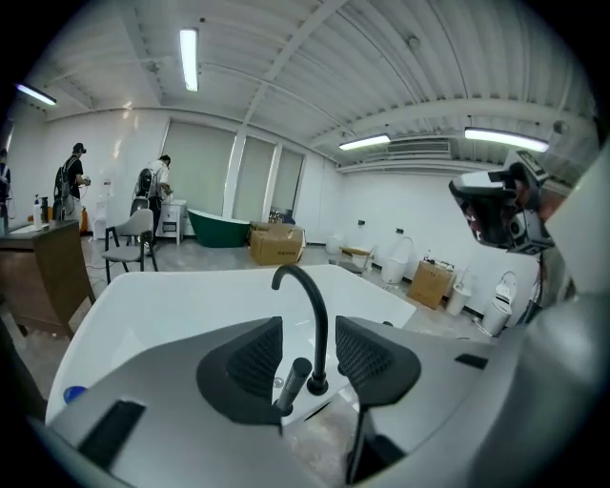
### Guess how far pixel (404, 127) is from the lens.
186.2 centimeters

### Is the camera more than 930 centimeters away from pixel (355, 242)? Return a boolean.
false

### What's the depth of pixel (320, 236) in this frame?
470.5 centimeters

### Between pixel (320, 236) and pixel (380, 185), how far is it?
238.5 centimeters

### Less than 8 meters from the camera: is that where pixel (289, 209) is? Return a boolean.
true

